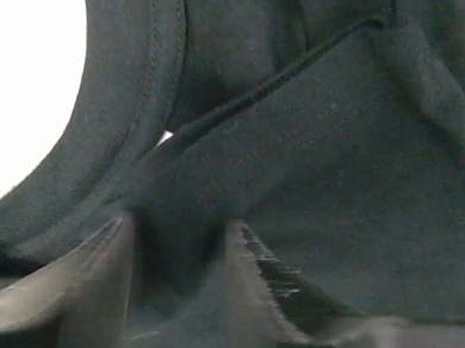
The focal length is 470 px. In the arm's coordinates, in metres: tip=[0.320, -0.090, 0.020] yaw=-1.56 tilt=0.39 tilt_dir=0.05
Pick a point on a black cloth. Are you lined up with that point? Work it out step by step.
Black cloth: pixel (354, 53)
Going straight down, the gripper lands at: (178, 227)
Gap right in the image ≈ 0.046 m
Gap up in the image ≈ 0.057 m
Image right, in the arm's axes = (cos(yaw), sin(yaw)) = (cos(-1.56), sin(-1.56)) = (0.011, -1.000)
Image up, in the arm's axes = (-sin(yaw), cos(yaw)) = (1.000, 0.011)
Move = gap right × image right + gap up × image up = 0.046 × (0.011, -1.000) + 0.057 × (1.000, 0.011) = (0.058, -0.045) m
Target = tip + move = (0.320, -0.090) + (0.058, -0.045) = (0.378, -0.135) m
Distance to move = √(0.058² + (-0.045)²) = 0.073 m
Lined up (within 0.02 m)? 0.073 ≥ 0.02, so no
